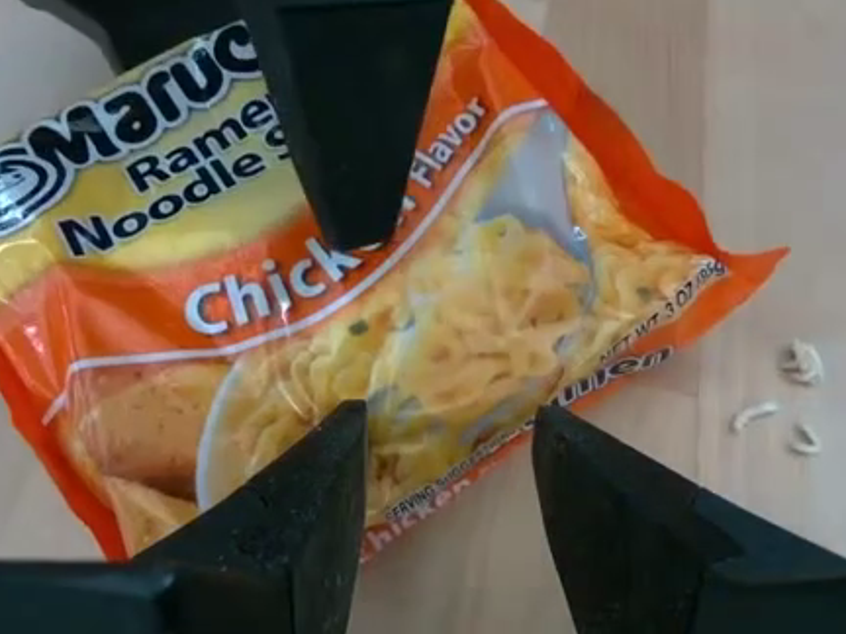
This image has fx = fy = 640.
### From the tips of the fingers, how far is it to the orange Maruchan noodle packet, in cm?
The orange Maruchan noodle packet is 4.9 centimetres away.

